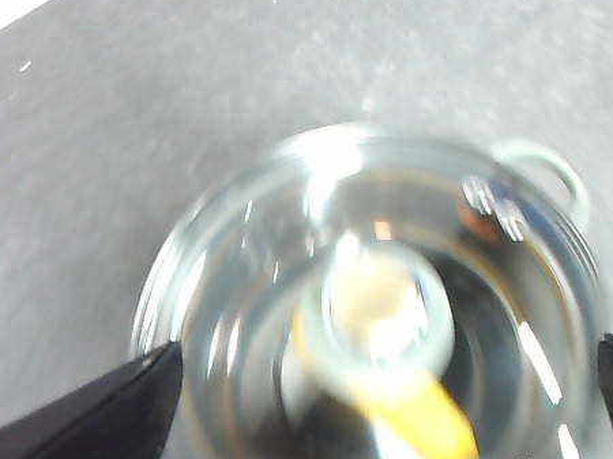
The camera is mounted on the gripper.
Q1. If x runs from the photo's left edge rightward, is the lid at <217, 316>'s x minus the corn at <414, 417>'s x positive?
A1. no

Q2. A vertical partition drawn in the image halfway between the corn at <414, 417> and the lid at <217, 316> splits the picture in two. Which part holds the lid at <217, 316>: right or left?
A2. left

